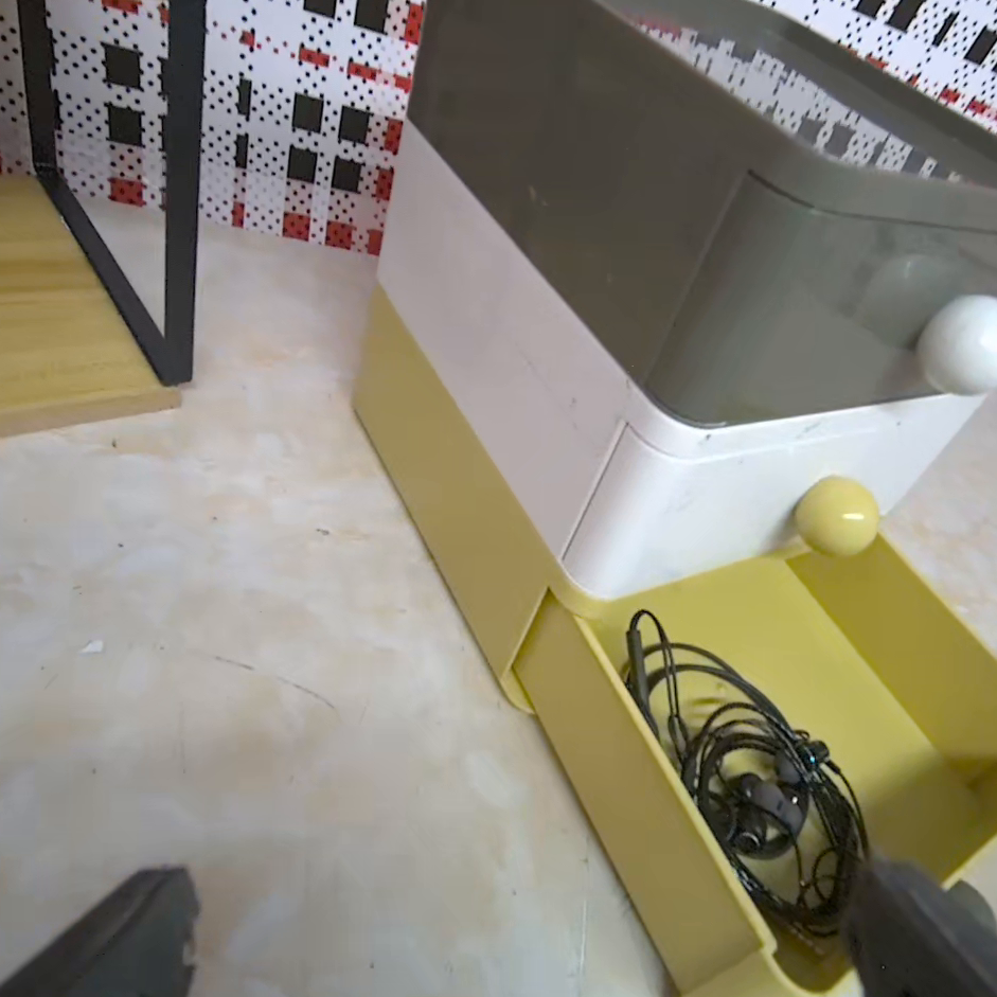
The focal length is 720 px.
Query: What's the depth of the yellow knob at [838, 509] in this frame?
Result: 25.9 cm
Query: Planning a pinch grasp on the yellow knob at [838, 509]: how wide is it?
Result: 2.8 cm
